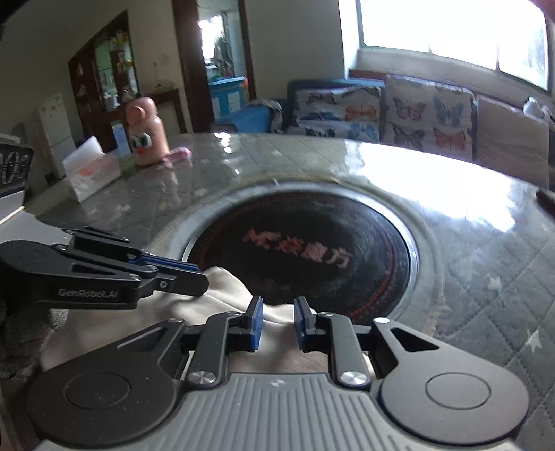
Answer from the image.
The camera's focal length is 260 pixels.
Question: How far is the tissue box at pixel (91, 168) from me, looking through this camera?
Answer: 0.42 meters

Question: Depth to the pink toy bottle at pixel (147, 132), please.
Answer: 0.47 meters

Question: Judging from the image, how far is the pink toy bottle at pixel (147, 132) from the tissue box at pixel (91, 168)?
Answer: 0.14 meters

Question: From where the camera is, is the spot at (101, 114) the more distant one compared to the spot at (389, 66)?
Answer: yes

Question: Please tell me the depth of the spot at (443, 80) as seen from the camera.
Answer: 1.62 meters

Question: In terms of distance to the camera, which is greater: the spot at (345, 64) or the spot at (444, 143)?
Answer: the spot at (345, 64)

Question: I'm checking: the spot at (349, 101) further than 0.9 meters from the camera?
Answer: yes

Question: Find the real distance, not the image one, between the spot at (157, 60) and the spot at (345, 64).
Answer: 2.07 meters

